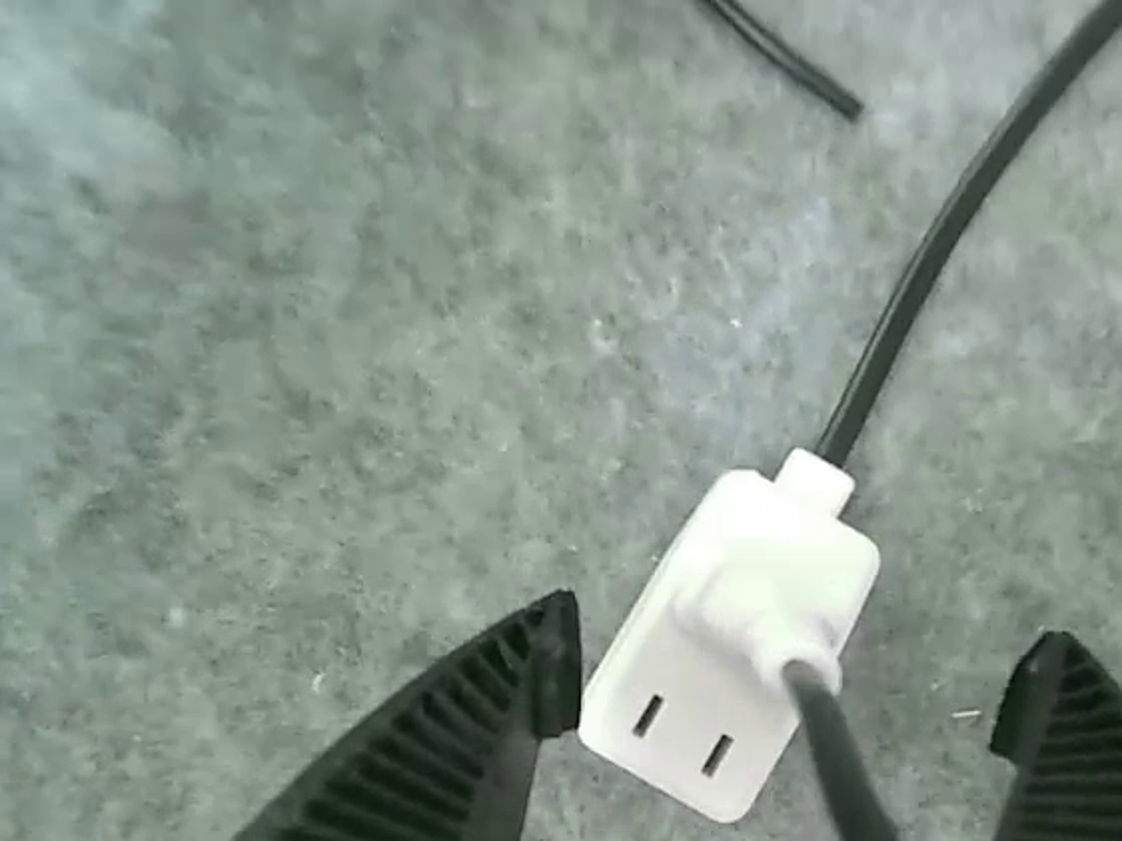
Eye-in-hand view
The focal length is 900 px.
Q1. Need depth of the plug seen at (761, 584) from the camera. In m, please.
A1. 0.135 m

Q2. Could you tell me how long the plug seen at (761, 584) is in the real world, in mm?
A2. 58 mm

